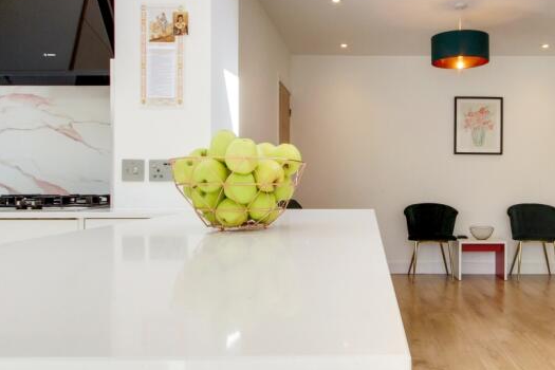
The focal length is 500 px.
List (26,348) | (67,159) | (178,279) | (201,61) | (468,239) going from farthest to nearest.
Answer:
(468,239)
(67,159)
(201,61)
(178,279)
(26,348)

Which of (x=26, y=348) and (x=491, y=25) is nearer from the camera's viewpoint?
(x=26, y=348)

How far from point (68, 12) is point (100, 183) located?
1.00 meters

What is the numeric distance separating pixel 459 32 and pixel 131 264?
377 centimetres

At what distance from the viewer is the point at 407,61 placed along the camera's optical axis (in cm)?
547

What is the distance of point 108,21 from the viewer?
2768 millimetres

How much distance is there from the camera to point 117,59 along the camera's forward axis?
7.93 ft

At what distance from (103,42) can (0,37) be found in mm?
487

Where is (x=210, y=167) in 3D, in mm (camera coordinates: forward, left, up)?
(1000, 119, 35)

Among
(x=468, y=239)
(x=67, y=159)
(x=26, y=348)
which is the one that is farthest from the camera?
(x=468, y=239)

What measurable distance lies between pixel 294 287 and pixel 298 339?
0.17 m

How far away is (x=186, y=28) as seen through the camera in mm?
2342

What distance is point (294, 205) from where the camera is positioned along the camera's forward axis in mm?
4335

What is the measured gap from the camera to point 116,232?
109 centimetres

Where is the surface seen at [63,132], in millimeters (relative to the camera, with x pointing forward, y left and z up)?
(3229, 1219, 314)

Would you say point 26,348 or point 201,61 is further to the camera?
point 201,61

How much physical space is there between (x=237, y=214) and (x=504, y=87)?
5119 millimetres

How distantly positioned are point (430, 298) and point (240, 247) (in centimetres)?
382

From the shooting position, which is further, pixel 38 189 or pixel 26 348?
pixel 38 189

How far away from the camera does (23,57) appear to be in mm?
2861

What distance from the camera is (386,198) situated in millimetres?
5540

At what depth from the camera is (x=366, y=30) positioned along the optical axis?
4.58 meters

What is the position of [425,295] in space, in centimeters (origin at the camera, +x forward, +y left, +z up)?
(438, -136, -101)
